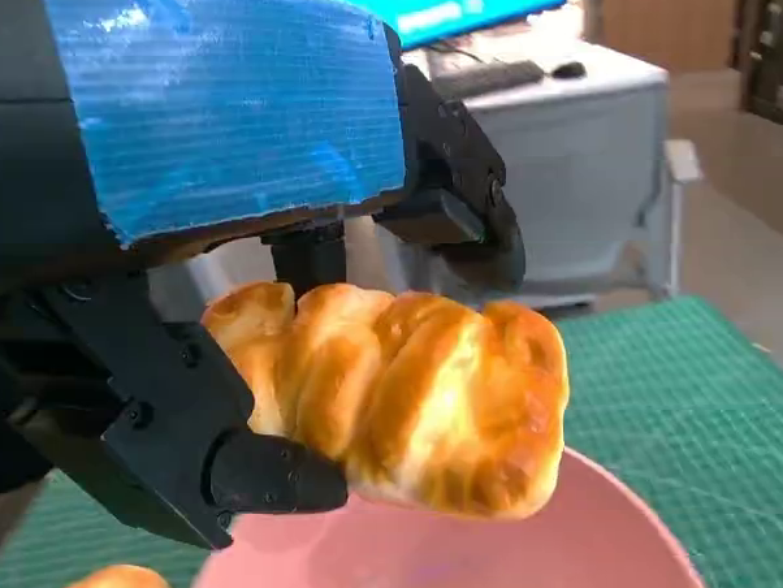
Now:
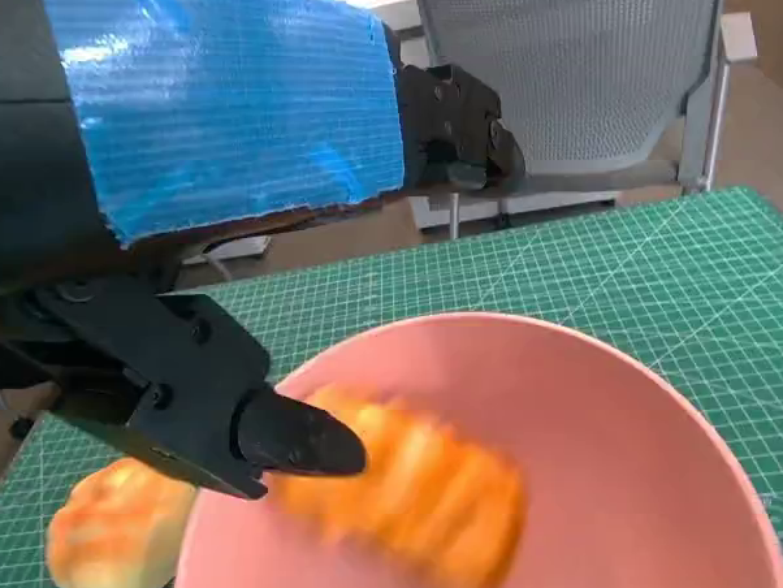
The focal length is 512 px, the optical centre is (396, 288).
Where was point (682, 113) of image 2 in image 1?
[639, 226]
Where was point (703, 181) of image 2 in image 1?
[667, 288]
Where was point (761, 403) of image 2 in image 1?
[721, 501]
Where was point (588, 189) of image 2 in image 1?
[562, 293]
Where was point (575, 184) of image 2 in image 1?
[549, 288]
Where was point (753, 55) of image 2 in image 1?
[698, 177]
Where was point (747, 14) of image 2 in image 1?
[689, 143]
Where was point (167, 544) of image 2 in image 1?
out of view
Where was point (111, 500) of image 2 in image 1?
out of view
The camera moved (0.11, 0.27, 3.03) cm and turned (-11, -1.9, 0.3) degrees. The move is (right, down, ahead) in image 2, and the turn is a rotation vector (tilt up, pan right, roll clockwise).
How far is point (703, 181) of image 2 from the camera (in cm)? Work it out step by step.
Match in image 1: (667, 288)
Lens distortion: small
Corrected for the turn = (667, 288) rotated by (11, 1.9, -0.3) degrees = (694, 186)
Parallax in x = 694 - 703 = -9 px, too small to triangulate
Depth by eye ~ 97.2 cm
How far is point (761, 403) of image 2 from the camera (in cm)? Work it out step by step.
Match in image 1: (721, 501)
Lens distortion: small
Corrected for the turn = (721, 501) rotated by (11, 1.9, -0.3) degrees = (726, 395)
Parallax in x = 726 - 761 = -35 px
Pixels from centre = 726 - 396 = 330 px
Depth = (focal length * move right - pixels from centre * move ahead) / parallax = (512 * 0.11 - 330 * 3.03) / (-35) = (56.32 - 999.9) / (-35) = -943.58 / (-35) = 27.0 cm
